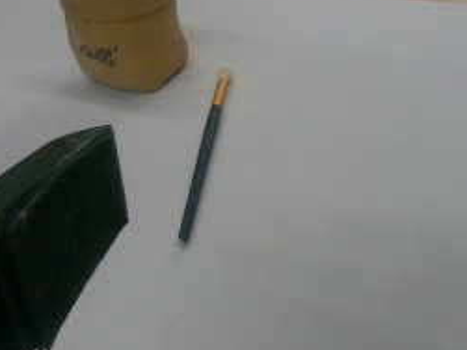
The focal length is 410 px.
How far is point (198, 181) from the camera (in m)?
0.23
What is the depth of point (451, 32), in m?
0.35
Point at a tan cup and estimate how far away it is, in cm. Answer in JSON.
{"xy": [127, 41], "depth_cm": 27.8}
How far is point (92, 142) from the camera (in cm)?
7.8
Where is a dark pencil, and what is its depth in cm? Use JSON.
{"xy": [213, 123], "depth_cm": 26.5}
